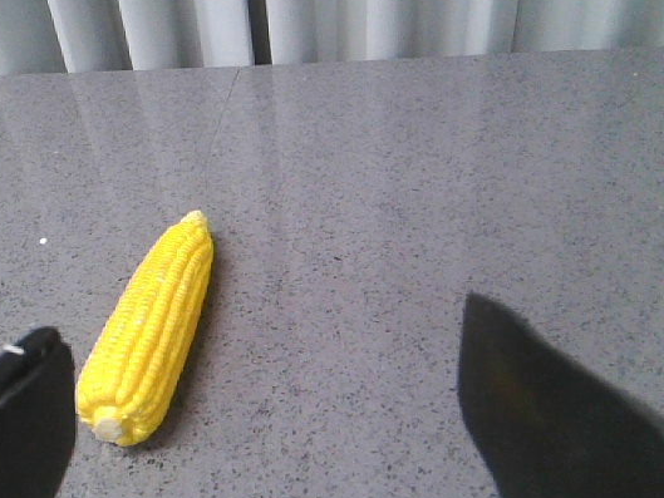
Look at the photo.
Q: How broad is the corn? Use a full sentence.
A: A gripper closing on the corn needs an opening of about 0.049 meters.
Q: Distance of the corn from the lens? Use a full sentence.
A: The estimated depth of the corn from the camera is 0.336 meters.
